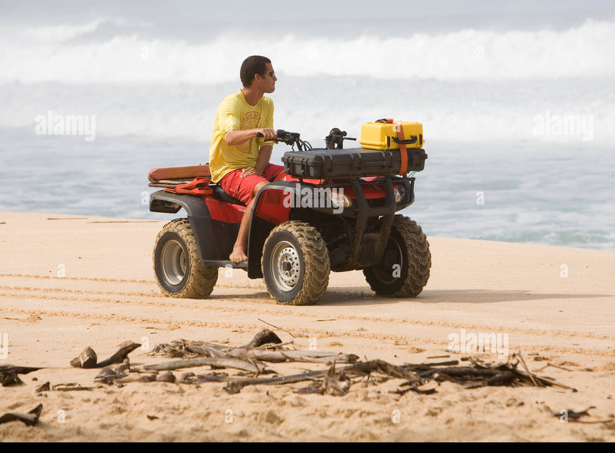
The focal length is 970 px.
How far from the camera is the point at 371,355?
6.53m

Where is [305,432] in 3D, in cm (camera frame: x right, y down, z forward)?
(-1, 103, 489)

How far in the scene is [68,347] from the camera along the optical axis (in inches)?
285

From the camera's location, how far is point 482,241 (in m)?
16.5

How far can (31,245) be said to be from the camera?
16138mm

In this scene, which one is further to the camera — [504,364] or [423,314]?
[423,314]

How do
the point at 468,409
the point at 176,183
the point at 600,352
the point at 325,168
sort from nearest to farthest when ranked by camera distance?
the point at 468,409
the point at 600,352
the point at 325,168
the point at 176,183

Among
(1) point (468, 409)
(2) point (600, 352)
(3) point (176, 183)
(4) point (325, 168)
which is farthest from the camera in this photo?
(3) point (176, 183)

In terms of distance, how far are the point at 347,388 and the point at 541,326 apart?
2.66 metres

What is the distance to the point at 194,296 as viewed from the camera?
9.88 meters

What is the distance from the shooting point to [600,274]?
1172cm

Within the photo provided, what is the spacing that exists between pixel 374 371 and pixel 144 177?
28470 mm

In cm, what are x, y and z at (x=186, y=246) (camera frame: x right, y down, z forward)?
(-119, 20, 963)

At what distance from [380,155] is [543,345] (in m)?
2.58

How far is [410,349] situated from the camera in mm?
6728

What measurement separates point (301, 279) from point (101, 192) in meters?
23.0

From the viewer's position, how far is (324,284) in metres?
8.73

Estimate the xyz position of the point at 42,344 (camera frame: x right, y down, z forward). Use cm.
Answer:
(-200, 89, 735)

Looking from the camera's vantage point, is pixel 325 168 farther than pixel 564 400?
Yes

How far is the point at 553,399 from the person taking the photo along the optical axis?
17.6 ft

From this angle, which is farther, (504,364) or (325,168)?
(325,168)

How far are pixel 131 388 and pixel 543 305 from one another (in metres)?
4.49

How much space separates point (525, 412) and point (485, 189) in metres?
24.9
